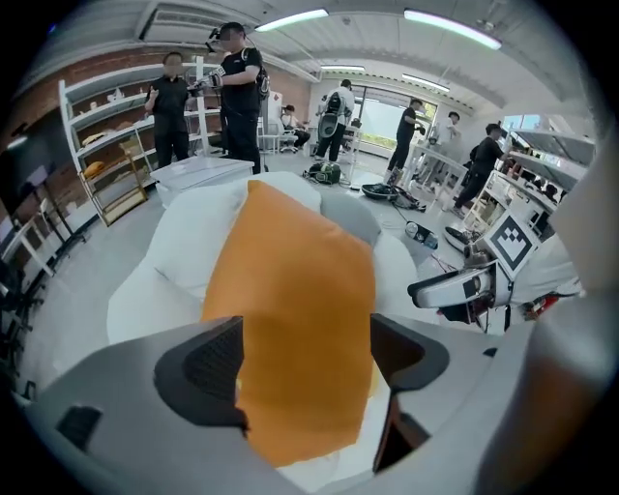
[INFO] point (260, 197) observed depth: 256 millimeters.
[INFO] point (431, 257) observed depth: 935 millimeters.
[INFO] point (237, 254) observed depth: 191 millimeters.
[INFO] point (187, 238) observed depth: 234 millimeters.
